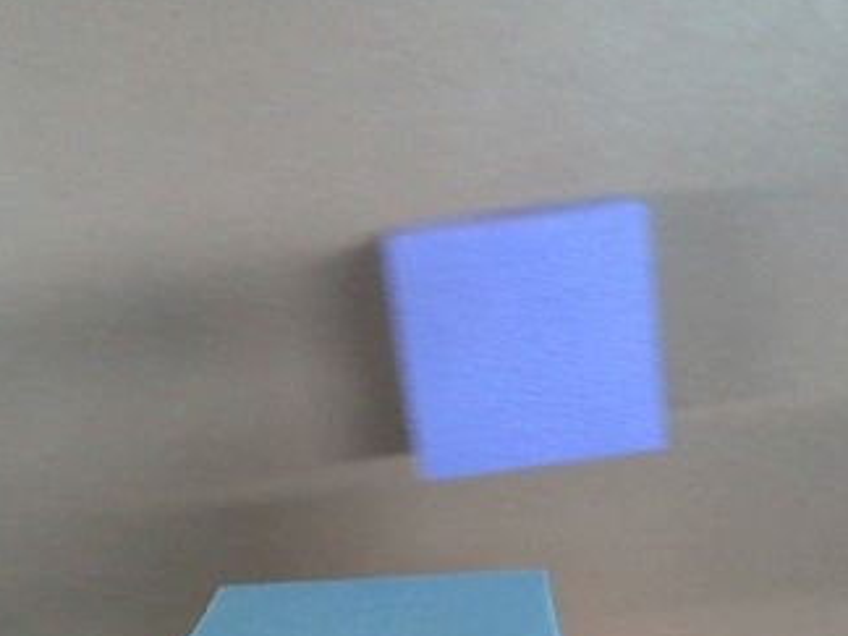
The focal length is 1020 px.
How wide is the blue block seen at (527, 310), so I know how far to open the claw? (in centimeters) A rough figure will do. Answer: 6 centimeters
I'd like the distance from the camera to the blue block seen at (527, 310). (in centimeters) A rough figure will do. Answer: 24 centimeters
